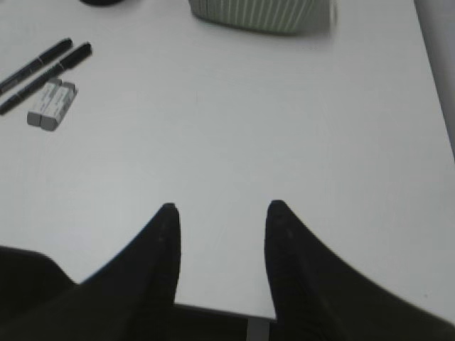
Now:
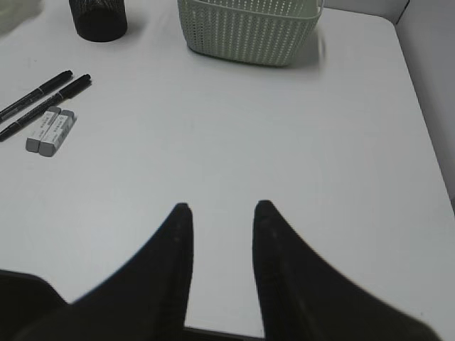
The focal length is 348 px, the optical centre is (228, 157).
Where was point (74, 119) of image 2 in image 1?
[75, 92]
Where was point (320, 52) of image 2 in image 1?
[333, 18]
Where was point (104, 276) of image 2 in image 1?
[109, 252]
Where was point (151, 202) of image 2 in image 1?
[155, 178]
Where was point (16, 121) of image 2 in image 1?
[17, 94]
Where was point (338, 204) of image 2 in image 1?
[346, 180]
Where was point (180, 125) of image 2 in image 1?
[185, 98]
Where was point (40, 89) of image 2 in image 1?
[40, 59]
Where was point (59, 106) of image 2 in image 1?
[60, 78]
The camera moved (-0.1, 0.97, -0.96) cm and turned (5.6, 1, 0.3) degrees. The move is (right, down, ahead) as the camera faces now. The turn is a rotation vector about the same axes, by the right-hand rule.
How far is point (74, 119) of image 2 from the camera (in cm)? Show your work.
Match in image 1: (75, 92)
Lens distortion: small
Without the rotation = (75, 92) rotated by (-5.6, -1, -0.3) degrees = (70, 127)
Parallax in y = 127 - 119 = 8 px, too small to triangulate
Depth by eye ~ 41.0 cm
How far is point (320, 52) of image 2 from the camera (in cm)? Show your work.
Match in image 1: (333, 18)
Lens distortion: small
Without the rotation = (333, 18) rotated by (-5.6, -1, -0.3) degrees = (322, 56)
Parallax in y = 56 - 52 = 4 px, too small to triangulate
Depth by eye ~ 53.8 cm
